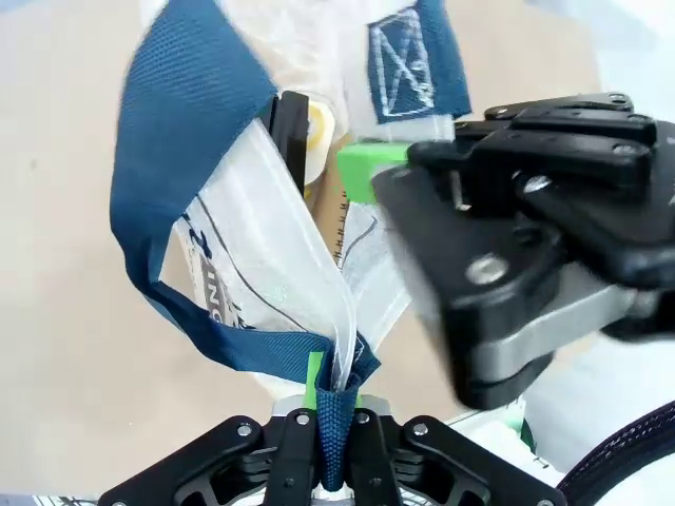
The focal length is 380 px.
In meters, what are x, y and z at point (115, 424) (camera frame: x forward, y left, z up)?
(0.360, 0.264, -0.174)

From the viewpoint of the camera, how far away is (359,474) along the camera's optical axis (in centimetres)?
7.9

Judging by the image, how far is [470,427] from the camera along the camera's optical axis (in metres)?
0.783

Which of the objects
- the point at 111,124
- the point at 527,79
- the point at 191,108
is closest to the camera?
the point at 191,108

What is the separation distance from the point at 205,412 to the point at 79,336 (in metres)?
0.166

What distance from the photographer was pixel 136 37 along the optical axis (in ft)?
0.961

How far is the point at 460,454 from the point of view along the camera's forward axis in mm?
86

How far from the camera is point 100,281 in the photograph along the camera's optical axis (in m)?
0.333

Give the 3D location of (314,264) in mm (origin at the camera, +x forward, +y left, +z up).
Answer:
(116, 9, 3)

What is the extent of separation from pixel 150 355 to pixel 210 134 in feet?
1.121

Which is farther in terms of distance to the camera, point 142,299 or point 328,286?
point 142,299

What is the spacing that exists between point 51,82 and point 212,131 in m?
0.352

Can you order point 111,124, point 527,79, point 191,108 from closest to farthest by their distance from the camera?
point 191,108, point 111,124, point 527,79

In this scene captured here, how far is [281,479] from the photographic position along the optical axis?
0.075m

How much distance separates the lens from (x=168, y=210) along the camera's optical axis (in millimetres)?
117

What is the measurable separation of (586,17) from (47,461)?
1.101m

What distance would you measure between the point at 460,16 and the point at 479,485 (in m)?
0.525

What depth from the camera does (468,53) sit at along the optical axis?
423 mm

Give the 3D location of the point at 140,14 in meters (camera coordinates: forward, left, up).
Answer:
(0.286, 0.209, 0.265)

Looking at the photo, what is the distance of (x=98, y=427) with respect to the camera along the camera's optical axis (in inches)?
13.88

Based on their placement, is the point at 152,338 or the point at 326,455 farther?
the point at 152,338

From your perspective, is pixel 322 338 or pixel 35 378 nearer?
pixel 322 338

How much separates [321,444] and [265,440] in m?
0.016
